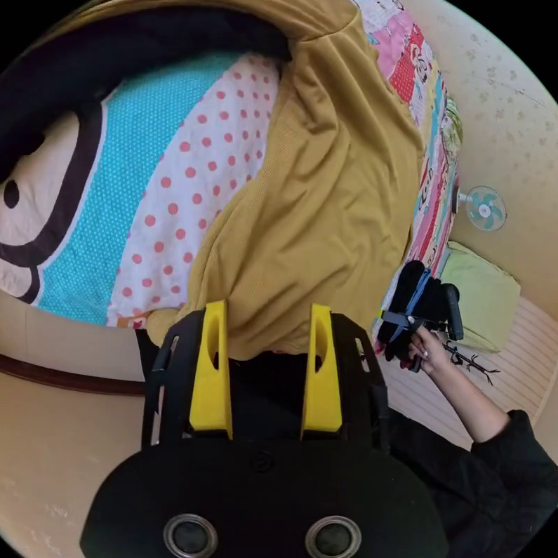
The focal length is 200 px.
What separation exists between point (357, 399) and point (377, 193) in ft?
1.24

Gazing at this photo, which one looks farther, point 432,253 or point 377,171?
point 432,253

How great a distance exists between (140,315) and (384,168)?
0.47m

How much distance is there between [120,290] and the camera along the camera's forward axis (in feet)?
0.49

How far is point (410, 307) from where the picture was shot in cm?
70.8

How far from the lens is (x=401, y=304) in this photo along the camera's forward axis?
692 millimetres

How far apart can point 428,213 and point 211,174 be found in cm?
99.5

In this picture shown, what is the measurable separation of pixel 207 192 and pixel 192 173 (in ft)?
0.07

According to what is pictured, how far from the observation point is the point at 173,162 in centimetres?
13.9

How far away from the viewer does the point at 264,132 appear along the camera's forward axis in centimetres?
19.3

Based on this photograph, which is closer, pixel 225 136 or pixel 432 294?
pixel 225 136

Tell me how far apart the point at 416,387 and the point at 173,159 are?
337.0 centimetres

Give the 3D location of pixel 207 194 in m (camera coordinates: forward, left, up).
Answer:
(0.168, 0.064, 0.079)

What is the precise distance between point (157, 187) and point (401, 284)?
0.82 meters

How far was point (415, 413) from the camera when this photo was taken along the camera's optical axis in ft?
6.72

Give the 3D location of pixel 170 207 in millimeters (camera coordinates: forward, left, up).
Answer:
(151, 91, 64)

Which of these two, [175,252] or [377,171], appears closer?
[175,252]

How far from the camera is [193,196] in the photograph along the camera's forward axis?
0.16 m

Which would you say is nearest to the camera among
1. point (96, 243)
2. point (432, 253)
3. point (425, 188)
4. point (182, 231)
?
point (96, 243)

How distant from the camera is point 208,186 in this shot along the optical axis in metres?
0.17

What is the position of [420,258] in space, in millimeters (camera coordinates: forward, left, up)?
(858, -709, 122)

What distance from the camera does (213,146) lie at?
156mm

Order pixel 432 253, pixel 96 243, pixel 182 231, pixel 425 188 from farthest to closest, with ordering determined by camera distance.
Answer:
pixel 432 253 > pixel 425 188 > pixel 182 231 > pixel 96 243
